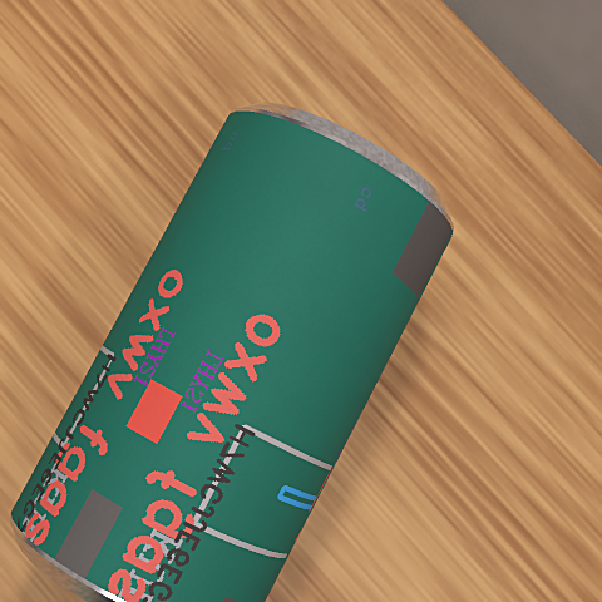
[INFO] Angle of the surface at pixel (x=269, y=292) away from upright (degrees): 86 degrees
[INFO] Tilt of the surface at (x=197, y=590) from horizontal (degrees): 34 degrees
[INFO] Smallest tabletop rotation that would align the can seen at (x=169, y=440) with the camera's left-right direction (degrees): 62 degrees
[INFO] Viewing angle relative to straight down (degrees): 7 degrees
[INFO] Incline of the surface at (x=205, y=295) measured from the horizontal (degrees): 20 degrees
